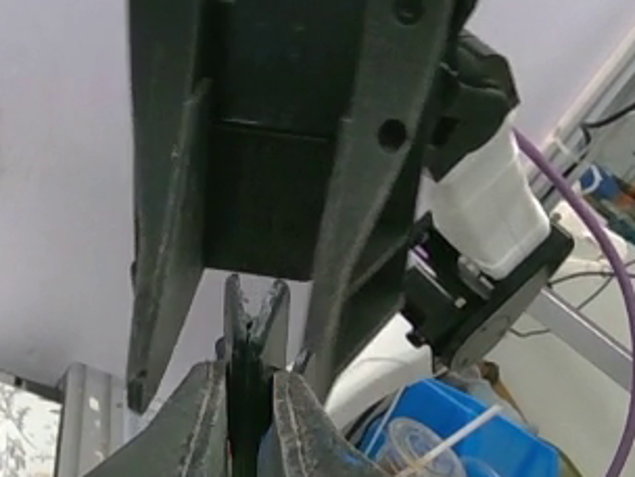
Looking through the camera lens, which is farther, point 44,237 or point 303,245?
point 44,237

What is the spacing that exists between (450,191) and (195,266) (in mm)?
243

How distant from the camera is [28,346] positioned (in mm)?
803

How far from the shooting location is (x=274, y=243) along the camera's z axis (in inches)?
10.45

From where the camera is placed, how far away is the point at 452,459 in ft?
2.879

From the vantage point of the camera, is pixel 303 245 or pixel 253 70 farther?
pixel 303 245

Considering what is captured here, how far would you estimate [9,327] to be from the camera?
0.786 meters

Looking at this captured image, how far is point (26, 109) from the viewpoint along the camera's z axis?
27.09 inches

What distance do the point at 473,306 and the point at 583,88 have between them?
0.341m

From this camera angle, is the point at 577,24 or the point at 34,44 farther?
the point at 577,24

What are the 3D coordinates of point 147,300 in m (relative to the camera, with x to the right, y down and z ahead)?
(-0.043, 0.016, 0.205)

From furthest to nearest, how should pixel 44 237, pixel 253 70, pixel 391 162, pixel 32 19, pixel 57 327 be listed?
1. pixel 57 327
2. pixel 44 237
3. pixel 32 19
4. pixel 253 70
5. pixel 391 162

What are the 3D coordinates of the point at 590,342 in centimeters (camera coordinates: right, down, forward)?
(27.0, 10.3, 83.0)

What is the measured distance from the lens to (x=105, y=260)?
775 mm

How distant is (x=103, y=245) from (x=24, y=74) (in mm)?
176

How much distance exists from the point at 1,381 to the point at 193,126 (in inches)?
24.52

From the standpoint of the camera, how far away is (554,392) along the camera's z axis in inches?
114.95

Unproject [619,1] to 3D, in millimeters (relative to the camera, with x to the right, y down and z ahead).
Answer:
(274, -215, 778)

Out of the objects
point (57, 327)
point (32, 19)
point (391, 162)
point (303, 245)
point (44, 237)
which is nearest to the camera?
point (391, 162)

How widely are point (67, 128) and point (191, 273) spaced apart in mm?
508

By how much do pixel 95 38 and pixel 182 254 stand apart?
1.642ft

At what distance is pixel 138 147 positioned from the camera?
221 millimetres

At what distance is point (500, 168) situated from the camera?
47.5 cm
